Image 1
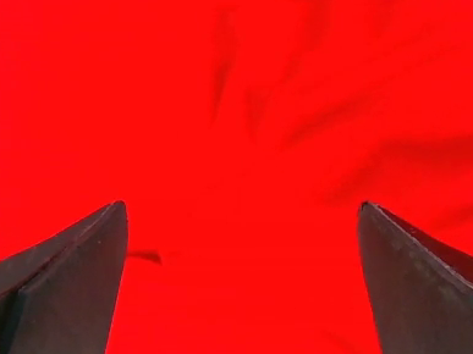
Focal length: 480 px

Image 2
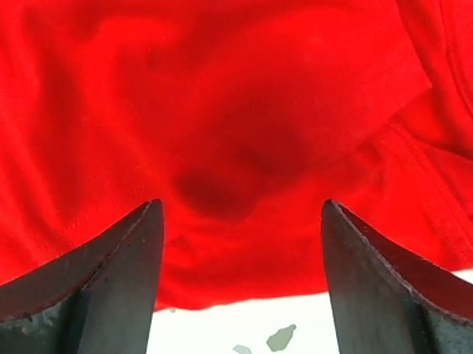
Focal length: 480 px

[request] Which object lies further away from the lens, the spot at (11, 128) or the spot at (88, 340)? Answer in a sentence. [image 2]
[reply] In terms of distance to the camera, between the spot at (11, 128) and the spot at (88, 340) the larger belongs to the spot at (11, 128).
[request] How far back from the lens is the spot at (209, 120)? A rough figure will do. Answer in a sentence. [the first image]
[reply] The estimated depth of the spot at (209, 120) from the camera is 250 mm.
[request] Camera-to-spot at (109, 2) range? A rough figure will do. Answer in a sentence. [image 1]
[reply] Measured from the camera, the spot at (109, 2) is 237 mm away.
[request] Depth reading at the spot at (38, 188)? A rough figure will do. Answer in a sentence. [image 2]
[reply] The picture puts the spot at (38, 188) at a depth of 175 mm.
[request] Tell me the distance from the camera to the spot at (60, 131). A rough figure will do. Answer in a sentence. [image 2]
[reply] The distance between the camera and the spot at (60, 131) comes out to 163 mm.
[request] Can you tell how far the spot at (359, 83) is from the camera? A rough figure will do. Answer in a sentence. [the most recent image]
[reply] The spot at (359, 83) lies at roughly 161 mm from the camera.
